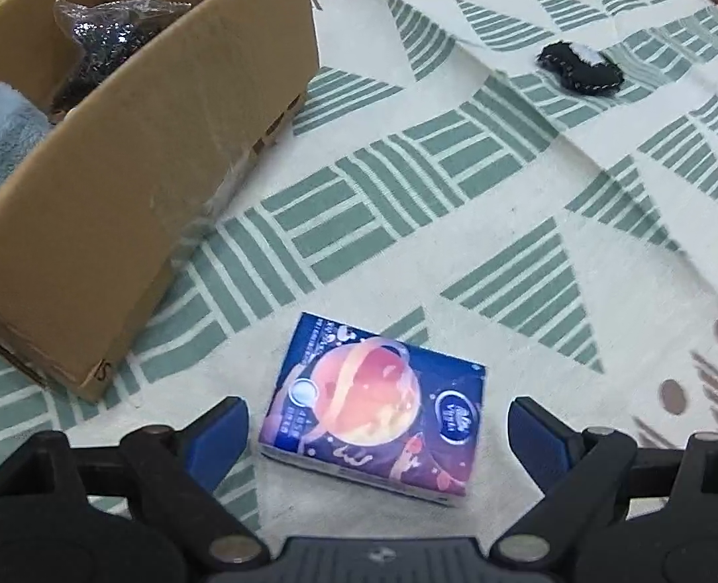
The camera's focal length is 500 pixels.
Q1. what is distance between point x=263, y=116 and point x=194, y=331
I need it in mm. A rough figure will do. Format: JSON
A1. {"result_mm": 96}

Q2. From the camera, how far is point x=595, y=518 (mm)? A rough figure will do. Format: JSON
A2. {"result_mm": 67}

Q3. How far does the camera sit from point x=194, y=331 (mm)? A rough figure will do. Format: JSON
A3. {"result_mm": 184}

